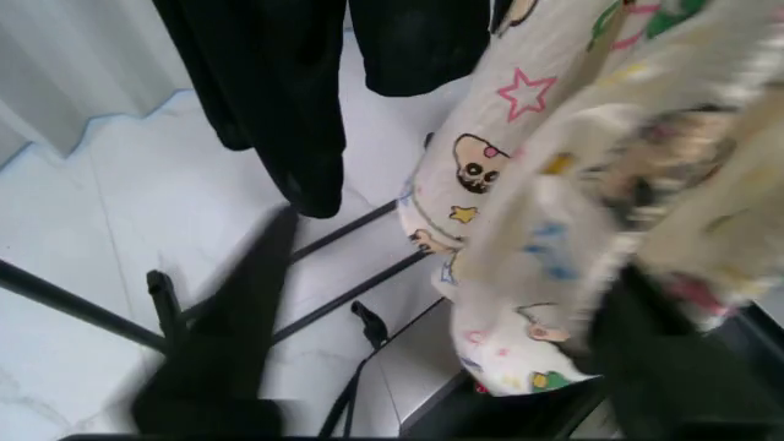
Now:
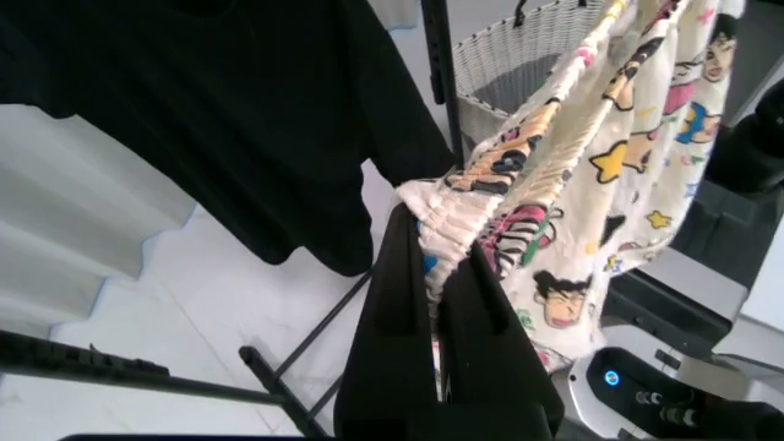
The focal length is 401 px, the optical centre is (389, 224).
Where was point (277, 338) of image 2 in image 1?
[200, 275]
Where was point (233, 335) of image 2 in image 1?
[151, 254]
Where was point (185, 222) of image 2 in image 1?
[149, 113]
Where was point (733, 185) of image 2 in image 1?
out of view
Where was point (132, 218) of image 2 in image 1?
[85, 84]
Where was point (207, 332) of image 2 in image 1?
[122, 241]
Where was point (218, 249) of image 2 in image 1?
[174, 154]
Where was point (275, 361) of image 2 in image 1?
[186, 300]
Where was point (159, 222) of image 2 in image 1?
[118, 101]
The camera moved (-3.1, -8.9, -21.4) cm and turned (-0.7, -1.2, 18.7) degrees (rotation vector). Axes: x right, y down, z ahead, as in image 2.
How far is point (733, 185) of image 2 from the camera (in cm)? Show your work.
Same point in image 1: out of view, so can't triangulate
Estimated depth ≈ 52.8 cm
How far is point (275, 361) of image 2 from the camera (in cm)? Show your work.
Same point in image 1: (186, 300)
Lens distortion: small
With the camera's turn undone = (186, 300) rotated by (0.7, 1.2, -18.7) degrees = (231, 353)
Shift in x = 231 − 275 = -44 px
Pixels from centre = 231 − 389 = -158 px
Depth = (focal length × move right − pixels from centre × move ahead) ÷ shift = (401 × (-3.1) − (-158) × (-21.4)) ÷ (-44) = (-1243.1 − 3381.2) ÷ (-44) = -4624.3 ÷ (-44) = 105.1 cm
